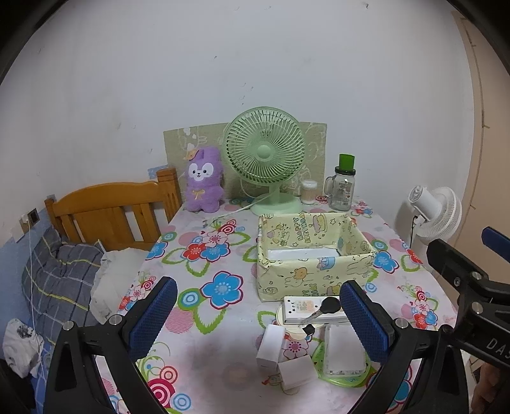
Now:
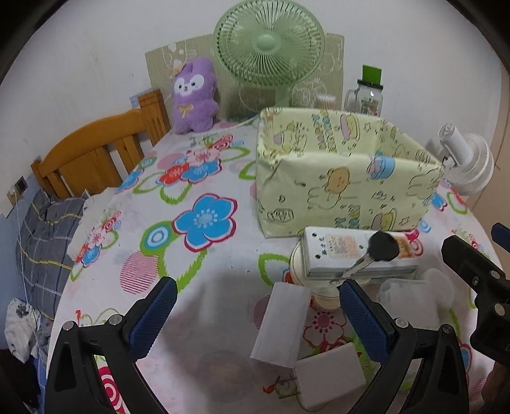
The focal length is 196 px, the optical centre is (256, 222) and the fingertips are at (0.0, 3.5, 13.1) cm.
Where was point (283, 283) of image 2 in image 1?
[272, 325]
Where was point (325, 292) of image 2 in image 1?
[296, 331]
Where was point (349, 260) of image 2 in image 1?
[308, 314]
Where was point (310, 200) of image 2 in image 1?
[286, 283]
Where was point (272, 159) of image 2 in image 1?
[266, 265]
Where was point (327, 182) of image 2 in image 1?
[295, 274]
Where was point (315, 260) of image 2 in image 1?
[288, 314]
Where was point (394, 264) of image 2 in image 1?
[336, 315]
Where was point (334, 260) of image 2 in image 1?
[299, 313]
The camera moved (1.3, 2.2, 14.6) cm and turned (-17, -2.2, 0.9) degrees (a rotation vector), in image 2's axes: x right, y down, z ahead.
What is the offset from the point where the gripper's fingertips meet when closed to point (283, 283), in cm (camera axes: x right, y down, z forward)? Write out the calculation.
In image 1: (272, 325)
Lens distortion: too large to triangulate
Depth by eye ~ 12.8 cm
Right of the camera = (x - centre x) * depth / focal length = (283 - 256) * 12.8 / 196 = 1.8 cm
Down from the camera = (y - centre y) * depth / focal length = (283 - 222) * 12.8 / 196 = 4.0 cm
Offset = (right, down, depth) - fingertips = (1.8, 4.0, 12.8) - (0.0, 3.5, 13.1) = (1.8, 0.5, -0.3) cm
Between the fingers? yes
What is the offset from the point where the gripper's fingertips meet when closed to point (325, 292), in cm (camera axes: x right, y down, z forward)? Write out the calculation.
In image 1: (296, 331)
Lens distortion: too large to triangulate
Depth by eye ~ 15.5 cm
Right of the camera ~ 5.9 cm
Down from the camera ~ 6.0 cm
Offset = (right, down, depth) - fingertips = (5.9, 6.0, 15.5) - (0.0, 3.5, 13.1) = (5.9, 2.5, 2.4) cm
Between the fingers? no
